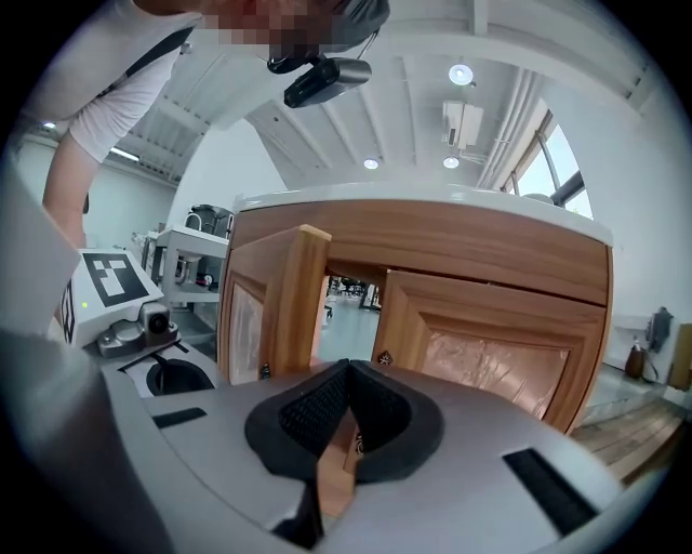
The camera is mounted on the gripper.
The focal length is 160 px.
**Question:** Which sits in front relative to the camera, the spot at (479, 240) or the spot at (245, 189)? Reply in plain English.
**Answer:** the spot at (479, 240)

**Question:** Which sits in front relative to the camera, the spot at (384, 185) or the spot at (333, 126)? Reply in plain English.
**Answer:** the spot at (384, 185)

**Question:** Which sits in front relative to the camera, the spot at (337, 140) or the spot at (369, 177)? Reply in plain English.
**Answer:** the spot at (337, 140)

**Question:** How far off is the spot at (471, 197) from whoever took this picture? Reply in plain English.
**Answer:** Roughly 0.5 feet.

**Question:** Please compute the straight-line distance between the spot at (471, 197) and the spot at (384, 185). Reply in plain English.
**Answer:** Straight line: 0.3 feet.

